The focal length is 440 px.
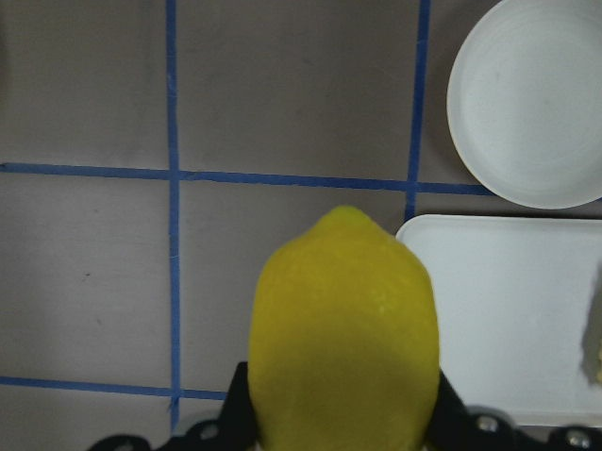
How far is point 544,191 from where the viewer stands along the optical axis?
41.9cm

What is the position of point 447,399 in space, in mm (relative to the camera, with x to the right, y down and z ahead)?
(42, 50, 125)

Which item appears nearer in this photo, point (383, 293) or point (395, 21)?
point (383, 293)

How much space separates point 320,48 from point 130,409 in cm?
43.5

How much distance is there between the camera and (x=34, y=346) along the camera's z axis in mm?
484

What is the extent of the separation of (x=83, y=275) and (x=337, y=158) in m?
0.295

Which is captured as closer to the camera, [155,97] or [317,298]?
[317,298]

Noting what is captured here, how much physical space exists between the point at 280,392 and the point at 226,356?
371mm

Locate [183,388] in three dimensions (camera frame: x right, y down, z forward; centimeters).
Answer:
(-12.9, 17.9, 48.4)

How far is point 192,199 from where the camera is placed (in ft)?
1.467

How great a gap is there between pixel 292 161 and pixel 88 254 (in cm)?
23.6

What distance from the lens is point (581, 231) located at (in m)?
0.431

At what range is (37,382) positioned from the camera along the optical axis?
49.2 cm

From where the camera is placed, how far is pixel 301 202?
442mm

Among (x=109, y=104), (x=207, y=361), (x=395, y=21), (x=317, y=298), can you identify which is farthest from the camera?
(x=207, y=361)

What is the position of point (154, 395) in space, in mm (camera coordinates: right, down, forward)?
(-163, 189, 487)

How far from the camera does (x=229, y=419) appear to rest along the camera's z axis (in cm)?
11.8

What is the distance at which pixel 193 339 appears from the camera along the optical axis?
1.553 ft

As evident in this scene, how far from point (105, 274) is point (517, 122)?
1.450 feet

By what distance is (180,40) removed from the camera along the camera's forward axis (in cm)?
42.1

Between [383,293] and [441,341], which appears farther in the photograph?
[441,341]

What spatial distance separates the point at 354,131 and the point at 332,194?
2.56 inches

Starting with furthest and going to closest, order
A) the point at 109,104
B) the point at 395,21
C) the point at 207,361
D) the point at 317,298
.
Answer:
the point at 207,361 > the point at 109,104 > the point at 395,21 > the point at 317,298
